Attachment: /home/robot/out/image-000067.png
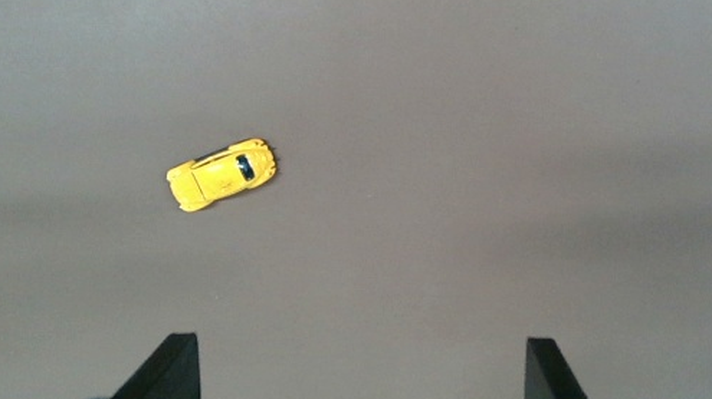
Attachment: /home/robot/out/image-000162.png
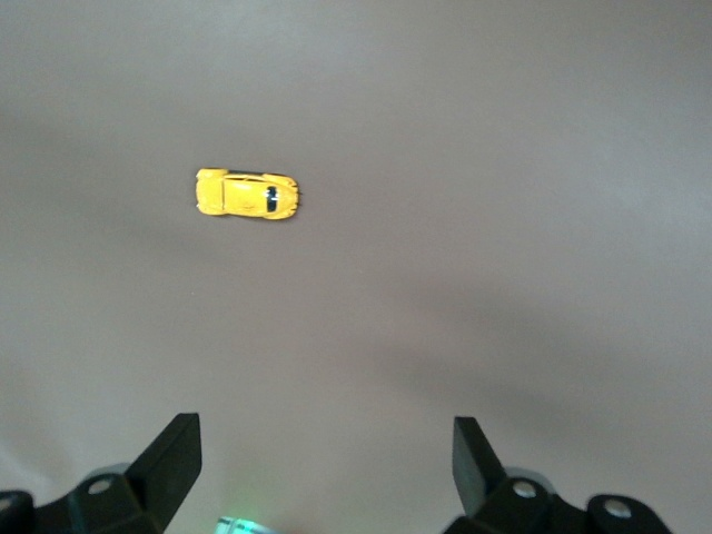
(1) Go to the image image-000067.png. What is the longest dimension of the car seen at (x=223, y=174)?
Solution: My estimate is 0.103 metres.
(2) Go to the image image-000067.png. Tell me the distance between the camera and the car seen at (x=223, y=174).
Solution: 0.523 metres from the camera.
